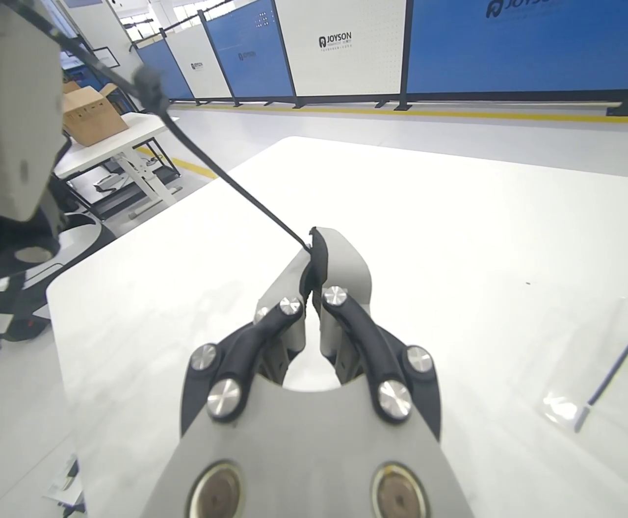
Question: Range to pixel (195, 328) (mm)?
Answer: 251

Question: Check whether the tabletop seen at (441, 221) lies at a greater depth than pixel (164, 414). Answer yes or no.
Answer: Yes

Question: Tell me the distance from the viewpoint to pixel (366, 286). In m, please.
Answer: 0.093

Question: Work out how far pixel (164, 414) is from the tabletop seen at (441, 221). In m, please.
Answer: 0.360

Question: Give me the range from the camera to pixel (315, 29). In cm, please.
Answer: 203.6

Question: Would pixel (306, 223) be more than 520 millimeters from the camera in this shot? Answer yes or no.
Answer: No

